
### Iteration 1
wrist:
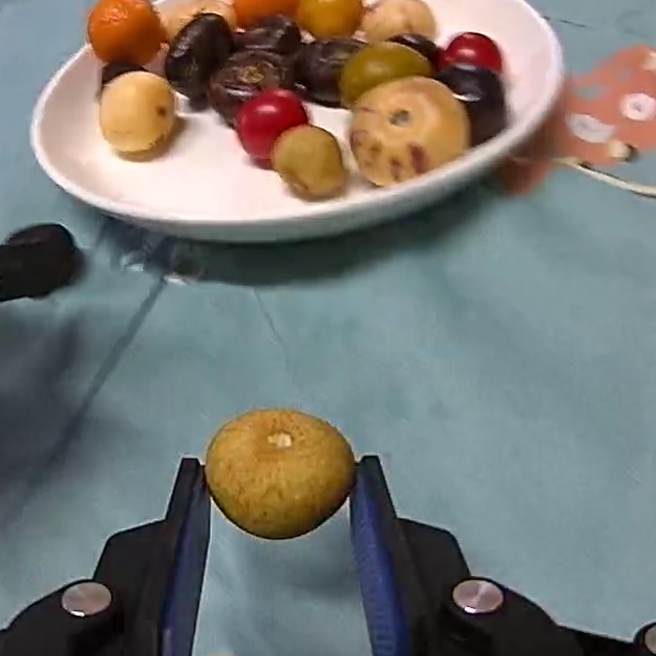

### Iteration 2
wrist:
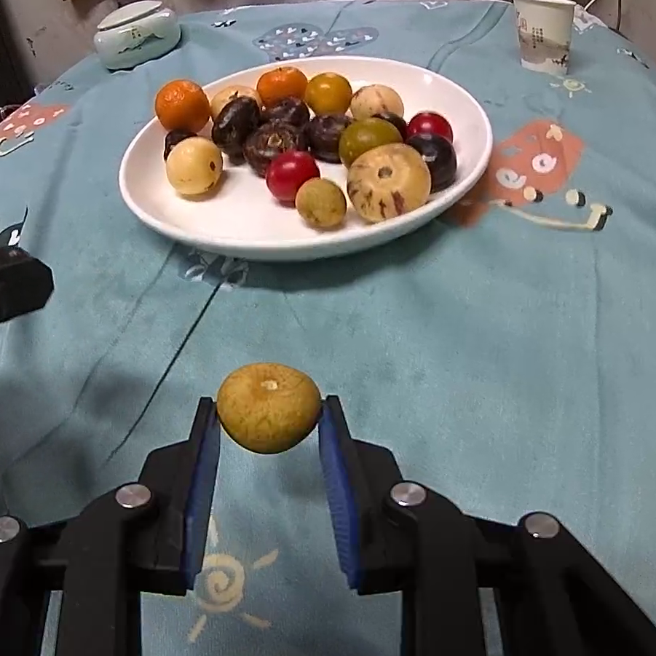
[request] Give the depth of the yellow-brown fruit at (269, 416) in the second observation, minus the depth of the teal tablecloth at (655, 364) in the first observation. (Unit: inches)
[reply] -2.8 inches
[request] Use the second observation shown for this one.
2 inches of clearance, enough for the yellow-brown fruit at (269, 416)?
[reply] yes
